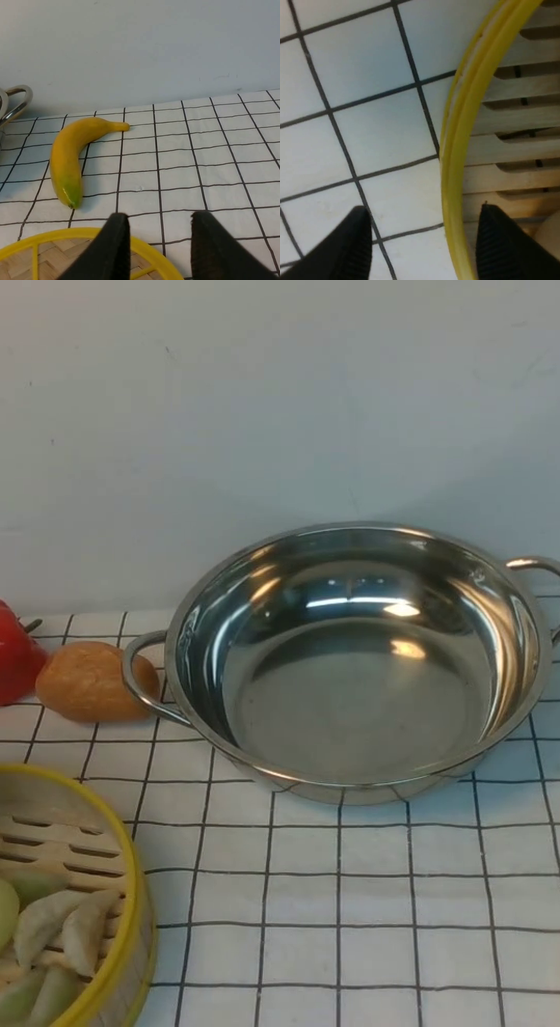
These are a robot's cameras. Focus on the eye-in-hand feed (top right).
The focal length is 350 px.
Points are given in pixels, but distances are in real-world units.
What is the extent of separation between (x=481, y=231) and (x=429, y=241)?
3.11 inches

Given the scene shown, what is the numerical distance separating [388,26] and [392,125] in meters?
0.045

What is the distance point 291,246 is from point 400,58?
4.55 inches

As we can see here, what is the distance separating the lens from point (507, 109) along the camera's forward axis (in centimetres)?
16.1

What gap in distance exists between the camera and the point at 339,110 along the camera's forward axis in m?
0.168

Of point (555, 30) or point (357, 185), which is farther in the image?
point (357, 185)

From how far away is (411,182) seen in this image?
6.91 inches

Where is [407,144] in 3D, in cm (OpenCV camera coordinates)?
(-0.6, 0.2, 17.0)

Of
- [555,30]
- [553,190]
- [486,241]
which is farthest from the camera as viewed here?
[553,190]

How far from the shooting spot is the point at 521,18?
116mm

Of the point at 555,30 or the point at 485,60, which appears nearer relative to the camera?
the point at 485,60

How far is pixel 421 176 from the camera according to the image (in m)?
0.174

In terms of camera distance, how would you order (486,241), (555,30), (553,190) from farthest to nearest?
(553,190)
(555,30)
(486,241)

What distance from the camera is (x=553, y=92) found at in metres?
0.158

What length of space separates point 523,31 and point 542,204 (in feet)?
0.272

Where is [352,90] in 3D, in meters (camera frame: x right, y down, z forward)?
(-0.032, -0.023, 0.165)

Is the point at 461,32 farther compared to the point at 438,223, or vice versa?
the point at 438,223

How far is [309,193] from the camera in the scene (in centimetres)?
18.0

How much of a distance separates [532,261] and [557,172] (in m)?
0.098

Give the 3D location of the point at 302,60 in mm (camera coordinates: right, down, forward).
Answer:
(-54, -37, 163)

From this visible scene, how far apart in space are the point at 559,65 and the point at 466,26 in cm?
4.4

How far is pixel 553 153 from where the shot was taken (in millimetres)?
166

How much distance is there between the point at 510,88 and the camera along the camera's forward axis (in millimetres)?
158
